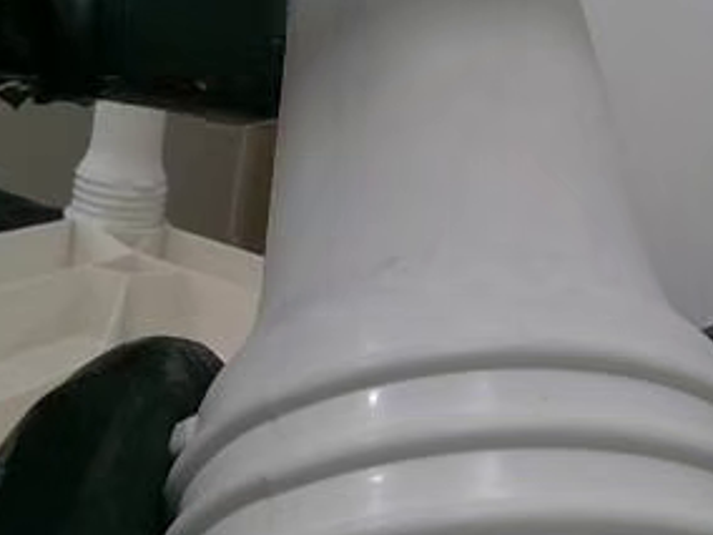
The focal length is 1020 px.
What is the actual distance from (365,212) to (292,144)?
0.062 ft

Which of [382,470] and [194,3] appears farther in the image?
[194,3]

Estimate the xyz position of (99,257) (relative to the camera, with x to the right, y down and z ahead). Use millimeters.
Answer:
(-135, -5, 535)

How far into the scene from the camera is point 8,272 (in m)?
0.501

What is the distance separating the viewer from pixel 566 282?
67 mm

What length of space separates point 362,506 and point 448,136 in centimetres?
3.1

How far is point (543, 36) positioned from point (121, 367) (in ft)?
0.148

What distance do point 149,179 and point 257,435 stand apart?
489 millimetres

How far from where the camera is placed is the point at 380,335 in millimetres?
62

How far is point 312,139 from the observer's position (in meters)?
0.086

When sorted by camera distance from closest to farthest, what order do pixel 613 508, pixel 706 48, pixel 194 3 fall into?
pixel 613 508 < pixel 194 3 < pixel 706 48

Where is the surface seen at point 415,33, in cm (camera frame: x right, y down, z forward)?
(0.5, -2.0, 8.7)

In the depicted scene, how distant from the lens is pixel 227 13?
0.428ft

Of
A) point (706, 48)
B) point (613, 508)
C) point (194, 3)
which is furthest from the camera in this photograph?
point (706, 48)

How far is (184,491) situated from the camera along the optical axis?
0.226 ft

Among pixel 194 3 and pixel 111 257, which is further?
pixel 111 257

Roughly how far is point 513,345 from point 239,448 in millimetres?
19

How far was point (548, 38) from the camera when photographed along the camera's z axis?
8.8 centimetres

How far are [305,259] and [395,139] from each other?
12 mm

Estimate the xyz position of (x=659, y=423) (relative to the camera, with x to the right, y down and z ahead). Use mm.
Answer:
(18, 9, 60)

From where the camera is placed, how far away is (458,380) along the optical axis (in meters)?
0.060

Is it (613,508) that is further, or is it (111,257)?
(111,257)

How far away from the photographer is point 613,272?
0.071 metres
